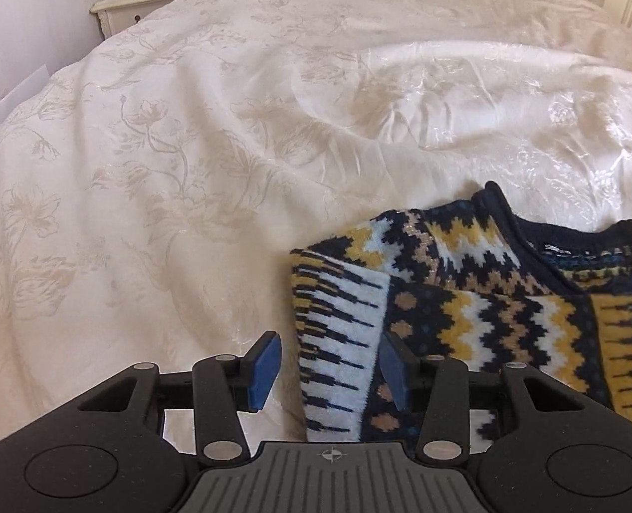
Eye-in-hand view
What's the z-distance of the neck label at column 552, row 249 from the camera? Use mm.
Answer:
The camera is 257mm from the neck label at column 552, row 249.
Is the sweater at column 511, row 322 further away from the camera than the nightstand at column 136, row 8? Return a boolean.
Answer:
false
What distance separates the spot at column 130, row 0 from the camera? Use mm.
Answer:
1057mm from the camera.
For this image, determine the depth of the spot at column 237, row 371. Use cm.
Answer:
About 10.1cm from the camera.
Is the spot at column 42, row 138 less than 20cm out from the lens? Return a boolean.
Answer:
false
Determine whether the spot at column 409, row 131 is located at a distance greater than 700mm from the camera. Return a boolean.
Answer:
false
